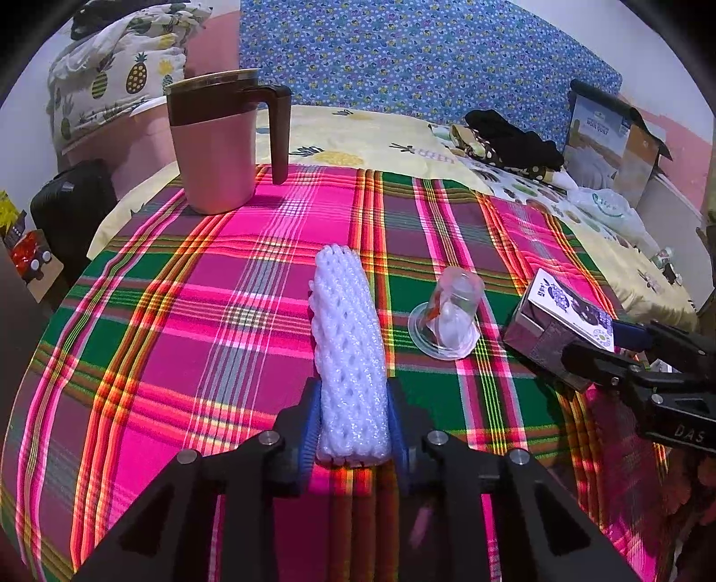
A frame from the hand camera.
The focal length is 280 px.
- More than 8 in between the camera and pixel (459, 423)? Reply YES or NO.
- NO.
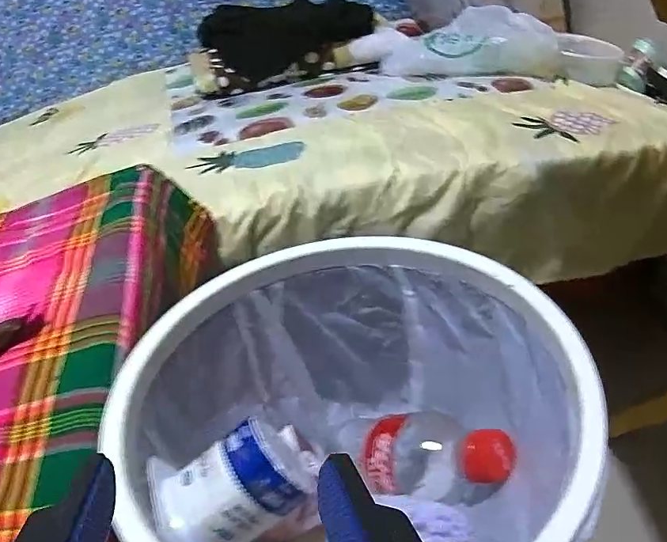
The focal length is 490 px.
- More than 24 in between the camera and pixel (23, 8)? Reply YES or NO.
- YES.
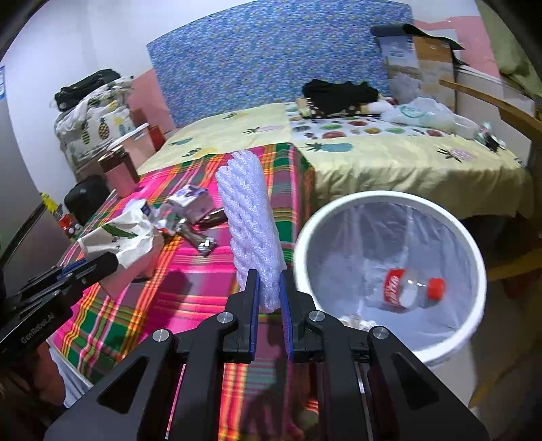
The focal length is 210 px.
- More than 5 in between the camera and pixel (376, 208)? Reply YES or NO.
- YES.
